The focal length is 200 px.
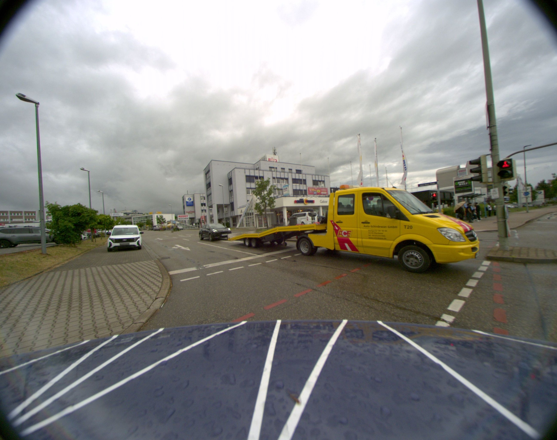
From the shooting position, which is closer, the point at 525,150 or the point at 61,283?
the point at 61,283

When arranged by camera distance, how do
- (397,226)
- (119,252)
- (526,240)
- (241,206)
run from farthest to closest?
1. (241,206)
2. (119,252)
3. (526,240)
4. (397,226)

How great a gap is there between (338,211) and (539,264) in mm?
4939

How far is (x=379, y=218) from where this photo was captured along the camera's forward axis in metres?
5.07

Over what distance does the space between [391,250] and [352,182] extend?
3675 cm

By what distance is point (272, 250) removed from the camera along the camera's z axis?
10.3m

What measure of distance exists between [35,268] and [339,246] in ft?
37.3

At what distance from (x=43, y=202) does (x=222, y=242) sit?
380 inches

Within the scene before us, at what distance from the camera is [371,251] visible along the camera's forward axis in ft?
17.9

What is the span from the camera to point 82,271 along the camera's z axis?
7.57 metres

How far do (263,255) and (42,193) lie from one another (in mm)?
11082

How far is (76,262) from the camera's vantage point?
376 inches

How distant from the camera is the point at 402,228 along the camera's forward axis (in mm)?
4786

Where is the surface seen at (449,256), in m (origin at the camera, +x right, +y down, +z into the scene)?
(3.74, 0.75, 4.31)

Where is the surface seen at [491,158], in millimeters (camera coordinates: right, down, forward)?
(6451, -1952, 5948)

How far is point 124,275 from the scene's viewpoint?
6533 mm

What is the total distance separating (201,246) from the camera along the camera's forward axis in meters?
13.7

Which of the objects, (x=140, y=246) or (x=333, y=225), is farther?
(x=140, y=246)

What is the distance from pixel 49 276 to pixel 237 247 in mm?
7532

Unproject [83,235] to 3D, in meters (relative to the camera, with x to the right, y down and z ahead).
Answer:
(-14.05, 0.94, 14.02)

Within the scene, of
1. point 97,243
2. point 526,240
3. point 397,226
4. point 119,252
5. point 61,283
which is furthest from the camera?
point 97,243

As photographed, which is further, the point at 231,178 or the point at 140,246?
the point at 231,178

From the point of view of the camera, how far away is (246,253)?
32.2 ft
